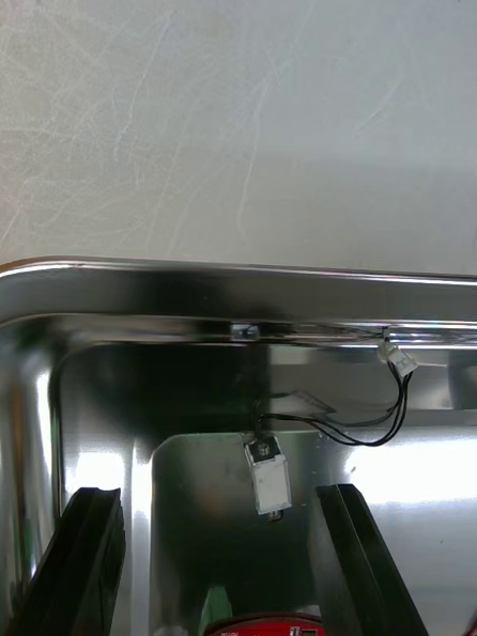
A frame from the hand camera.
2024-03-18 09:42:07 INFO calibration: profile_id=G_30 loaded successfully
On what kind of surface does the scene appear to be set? A scratched, pale surface
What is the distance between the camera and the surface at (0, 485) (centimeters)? 11.3
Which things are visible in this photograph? A shiny container, thin wires with small connectors, a partly visible red object and two gripper fingers are in view.
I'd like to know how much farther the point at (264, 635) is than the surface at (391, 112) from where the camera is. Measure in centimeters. 4.1
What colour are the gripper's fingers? Black
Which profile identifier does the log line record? G_30
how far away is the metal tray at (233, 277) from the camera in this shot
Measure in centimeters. 9.0
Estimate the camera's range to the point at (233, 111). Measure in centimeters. 11.0
